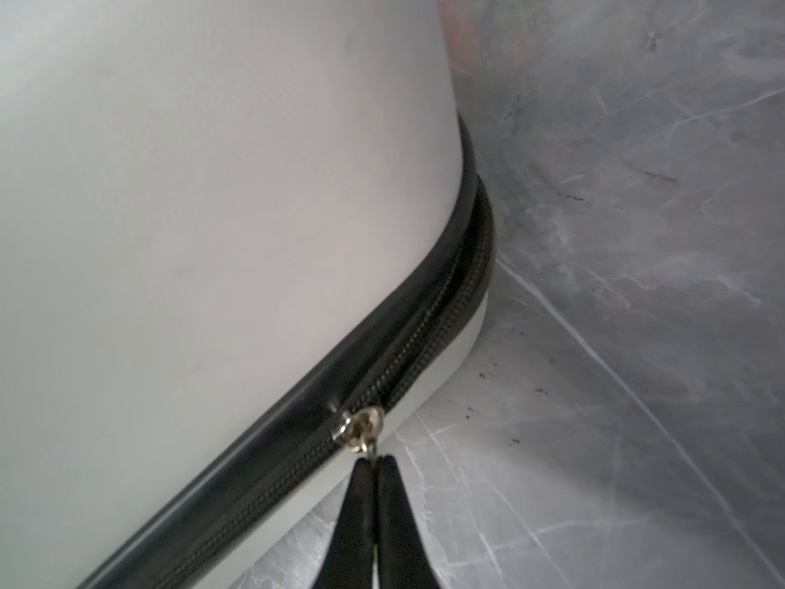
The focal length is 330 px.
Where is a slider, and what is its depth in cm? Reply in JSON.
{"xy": [361, 426], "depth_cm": 8.5}
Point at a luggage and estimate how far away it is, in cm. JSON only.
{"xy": [135, 229], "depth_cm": 4.7}
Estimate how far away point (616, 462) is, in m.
0.150
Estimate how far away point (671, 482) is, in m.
0.141
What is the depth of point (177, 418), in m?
0.065
